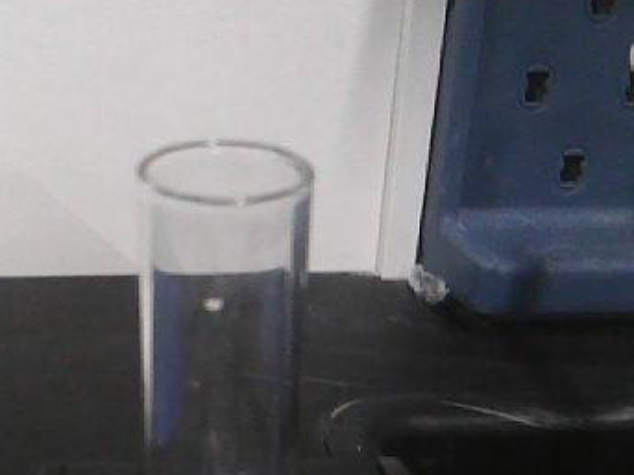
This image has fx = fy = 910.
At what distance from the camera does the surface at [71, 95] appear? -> 23.7 inches
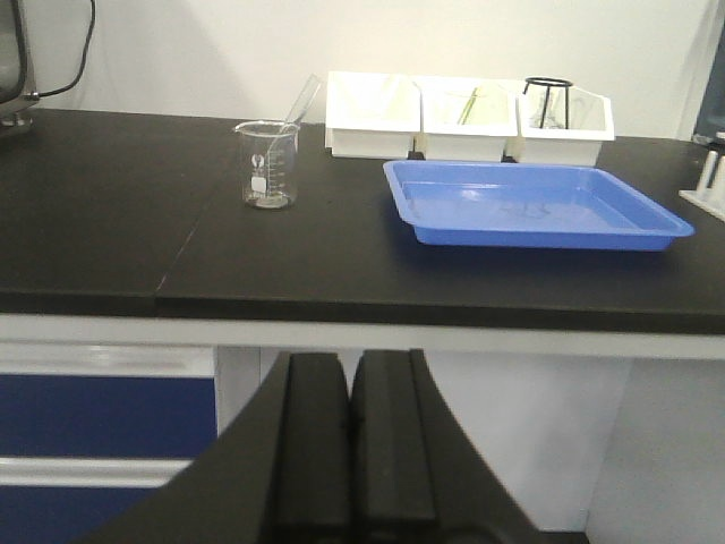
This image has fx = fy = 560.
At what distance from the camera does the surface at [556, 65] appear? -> 45.2 inches
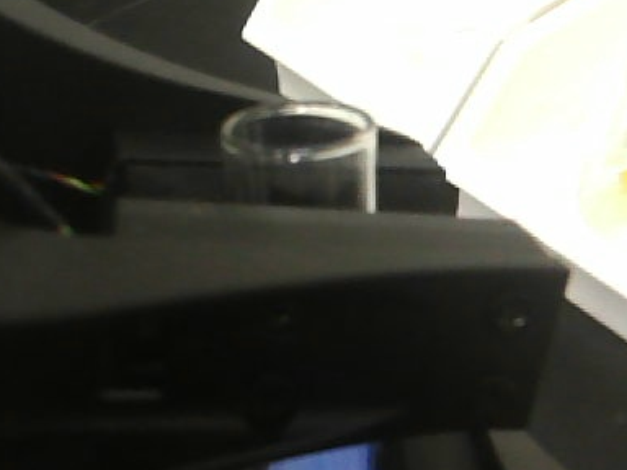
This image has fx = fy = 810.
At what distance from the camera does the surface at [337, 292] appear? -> 2.8 inches
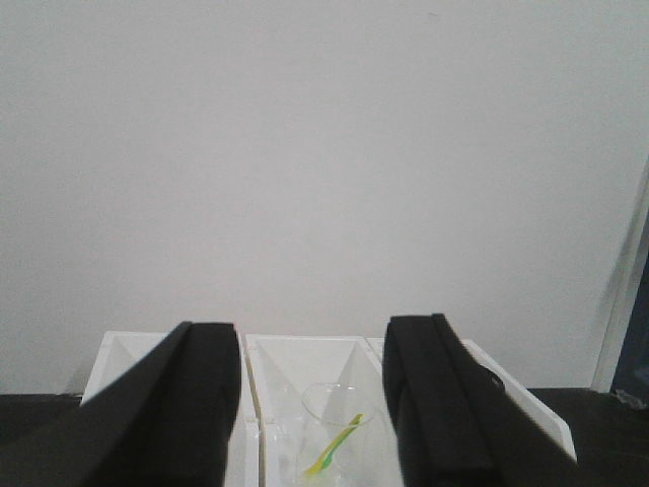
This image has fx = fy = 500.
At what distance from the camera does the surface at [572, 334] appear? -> 32.3 inches
